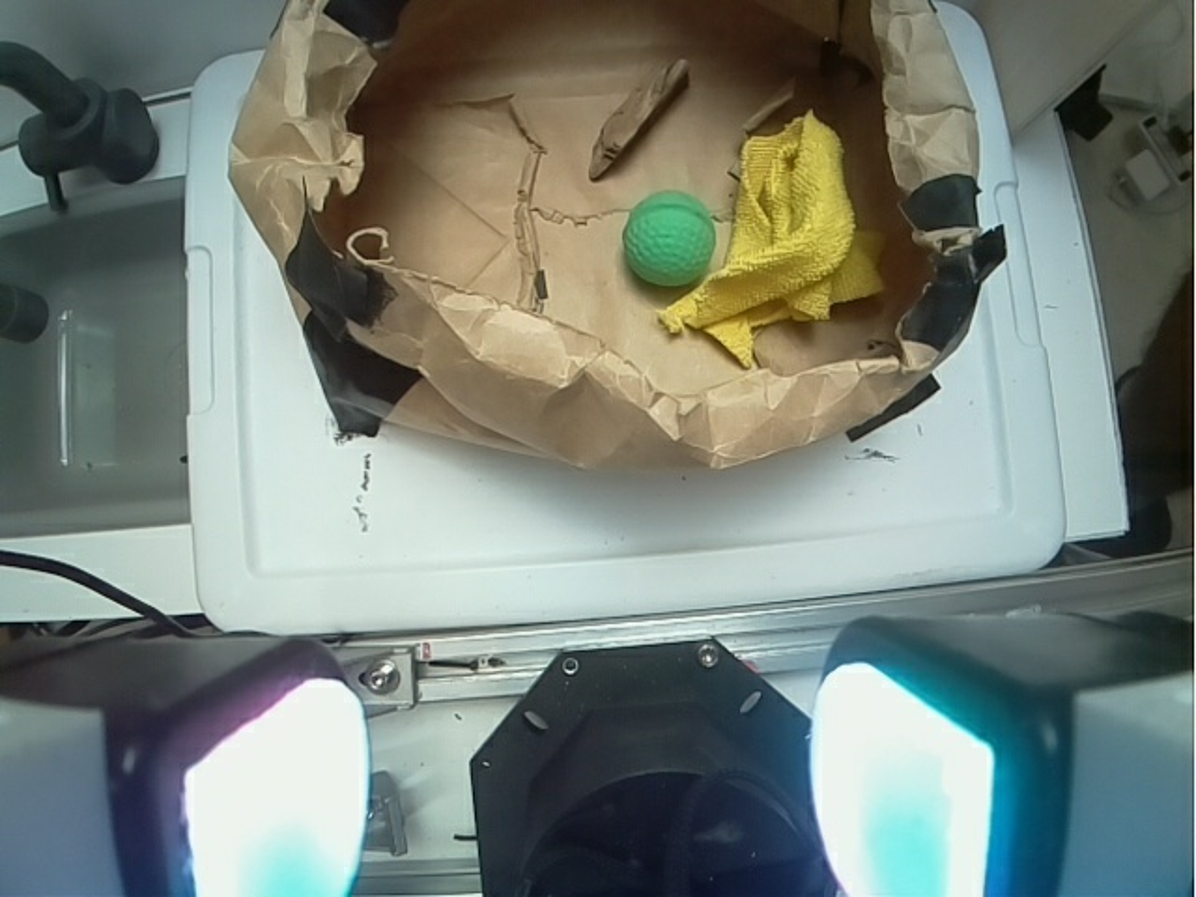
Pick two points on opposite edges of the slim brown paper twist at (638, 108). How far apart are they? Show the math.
Real size ≈ 7.5 cm
Edges: (588, 168), (682, 58)
Size in the image = √((682 − 588)² + (168 − 58)²) = 145 px
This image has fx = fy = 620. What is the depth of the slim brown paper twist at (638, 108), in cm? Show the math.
Depth = focal length × real size / size in the image = 620 × 7.5 / 145 = 32.1 cm
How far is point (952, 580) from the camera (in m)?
0.310
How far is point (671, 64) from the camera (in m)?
0.306
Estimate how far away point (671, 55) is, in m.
0.308
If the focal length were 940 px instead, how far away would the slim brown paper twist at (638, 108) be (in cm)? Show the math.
Depth = focal length × real size / size in the image = 940 × 7.5 / 145 = 48.6 cm
